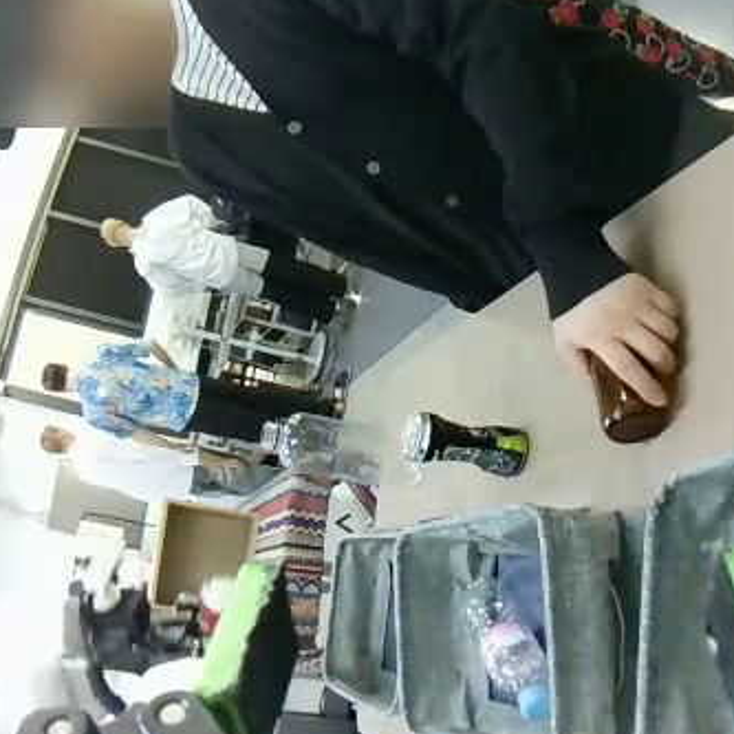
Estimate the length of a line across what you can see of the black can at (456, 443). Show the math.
Real size: about 13.3 cm
Edge pixels: (407, 436), (527, 454)
Apparent size = sqrt((527 - 407)^2 + (454 - 436)^2) = 121 px
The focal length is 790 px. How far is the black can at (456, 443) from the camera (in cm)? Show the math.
Distance = focal length * real size / apparent size = 790 * 13.3 / 121 = 86.8 cm
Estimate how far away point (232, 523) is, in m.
2.591
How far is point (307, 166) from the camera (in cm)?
87.9
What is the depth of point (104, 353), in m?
3.933
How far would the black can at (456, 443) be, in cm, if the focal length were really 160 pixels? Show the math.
Distance = focal length * real size / apparent size = 160 * 13.3 / 121 = 17.6 cm
